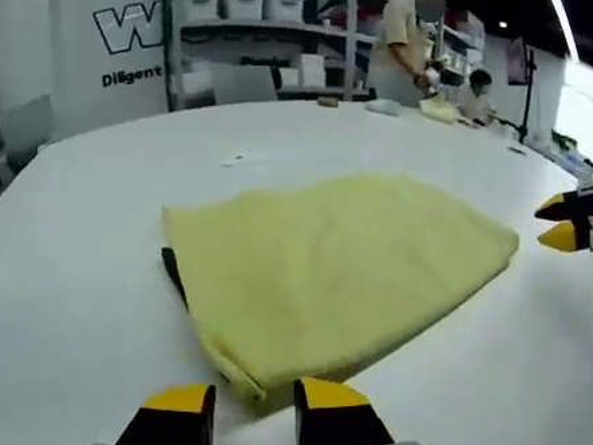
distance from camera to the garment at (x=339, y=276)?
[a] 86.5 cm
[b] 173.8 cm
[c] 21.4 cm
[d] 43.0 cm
c
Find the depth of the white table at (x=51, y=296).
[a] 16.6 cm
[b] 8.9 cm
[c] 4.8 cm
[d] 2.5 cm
a
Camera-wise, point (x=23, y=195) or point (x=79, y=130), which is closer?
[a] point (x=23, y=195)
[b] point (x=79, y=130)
a
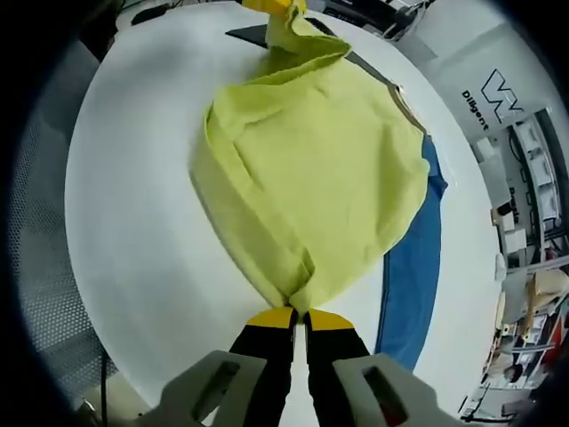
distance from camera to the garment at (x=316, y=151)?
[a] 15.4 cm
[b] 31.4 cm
a
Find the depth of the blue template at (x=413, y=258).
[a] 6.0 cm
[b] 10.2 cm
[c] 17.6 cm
c
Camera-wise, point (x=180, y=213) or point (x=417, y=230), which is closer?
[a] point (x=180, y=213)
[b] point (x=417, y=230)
a
